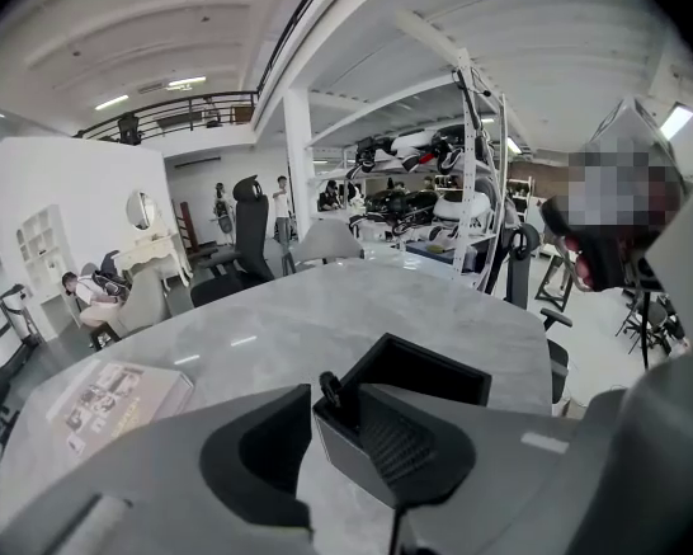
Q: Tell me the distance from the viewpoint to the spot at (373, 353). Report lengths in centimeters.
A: ~14.3 cm
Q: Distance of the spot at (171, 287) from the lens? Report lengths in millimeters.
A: ~2352 mm
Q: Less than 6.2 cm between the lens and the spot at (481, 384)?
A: no
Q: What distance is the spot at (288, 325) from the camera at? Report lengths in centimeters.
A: ~36.9 cm
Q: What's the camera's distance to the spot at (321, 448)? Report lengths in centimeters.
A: ~16.5 cm
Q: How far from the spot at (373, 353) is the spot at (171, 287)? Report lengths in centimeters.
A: ~353.6 cm
